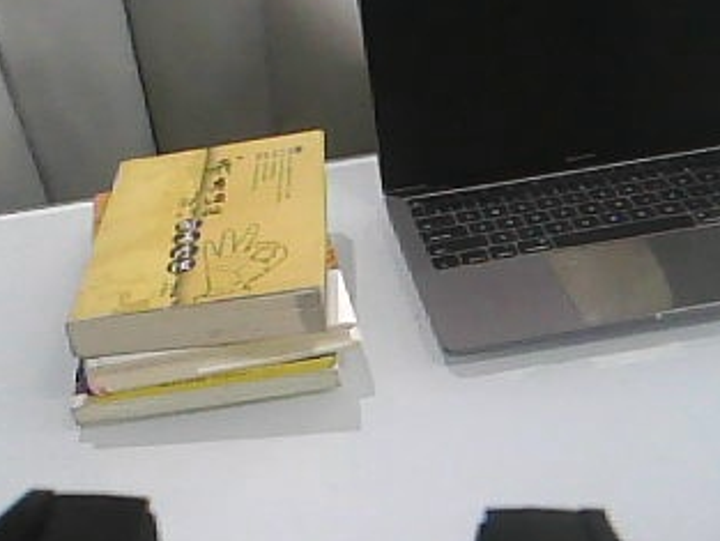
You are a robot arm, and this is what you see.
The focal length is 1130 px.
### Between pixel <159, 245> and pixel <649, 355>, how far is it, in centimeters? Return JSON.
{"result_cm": 29}

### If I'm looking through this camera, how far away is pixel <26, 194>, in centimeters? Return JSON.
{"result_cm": 109}

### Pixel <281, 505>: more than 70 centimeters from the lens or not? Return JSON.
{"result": false}

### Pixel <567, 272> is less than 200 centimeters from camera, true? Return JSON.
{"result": true}

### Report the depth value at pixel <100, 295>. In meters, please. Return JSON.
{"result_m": 0.64}

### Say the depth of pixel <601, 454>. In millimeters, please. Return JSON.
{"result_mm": 573}

